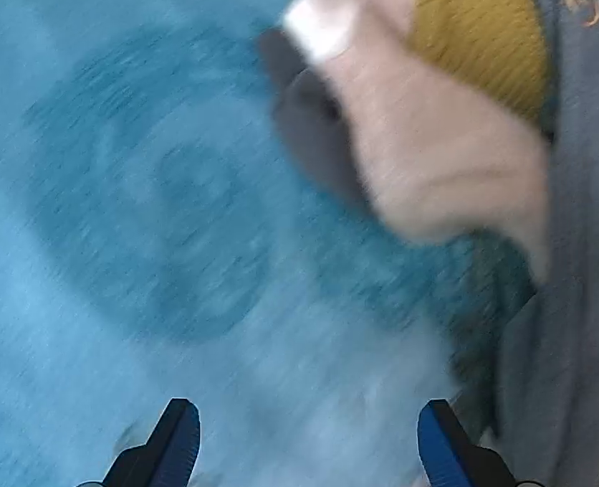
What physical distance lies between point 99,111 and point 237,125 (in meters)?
0.073

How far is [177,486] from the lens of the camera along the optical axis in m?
0.090

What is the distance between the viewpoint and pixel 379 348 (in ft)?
0.786

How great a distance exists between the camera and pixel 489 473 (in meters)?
0.075

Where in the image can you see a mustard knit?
(480, 17)

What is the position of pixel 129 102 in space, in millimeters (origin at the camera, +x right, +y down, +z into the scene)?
(-82, -70, 196)

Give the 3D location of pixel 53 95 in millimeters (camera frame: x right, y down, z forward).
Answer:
(-114, -72, 175)

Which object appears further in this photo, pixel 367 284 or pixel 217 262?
pixel 367 284

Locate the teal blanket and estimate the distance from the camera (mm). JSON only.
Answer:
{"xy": [21, 175], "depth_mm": 164}

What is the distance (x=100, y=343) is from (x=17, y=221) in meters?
0.064

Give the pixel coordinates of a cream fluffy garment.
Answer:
(437, 146)

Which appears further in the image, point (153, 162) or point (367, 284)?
point (367, 284)

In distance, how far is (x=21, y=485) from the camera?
133 mm

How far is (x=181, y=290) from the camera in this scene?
0.192 m

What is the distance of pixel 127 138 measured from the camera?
0.192 meters

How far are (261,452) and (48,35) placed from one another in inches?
9.02

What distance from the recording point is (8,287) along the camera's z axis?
0.152 meters

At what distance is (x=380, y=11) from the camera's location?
0.226m

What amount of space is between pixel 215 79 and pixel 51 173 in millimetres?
100

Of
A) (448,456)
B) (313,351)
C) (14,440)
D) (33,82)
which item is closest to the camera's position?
(448,456)
